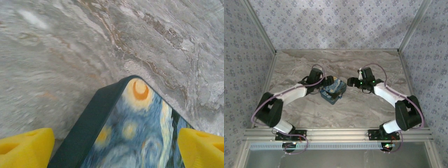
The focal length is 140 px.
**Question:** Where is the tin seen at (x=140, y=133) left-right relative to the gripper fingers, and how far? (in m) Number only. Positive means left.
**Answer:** -0.022

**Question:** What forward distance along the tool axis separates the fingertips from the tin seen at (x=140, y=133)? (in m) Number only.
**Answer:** 0.024

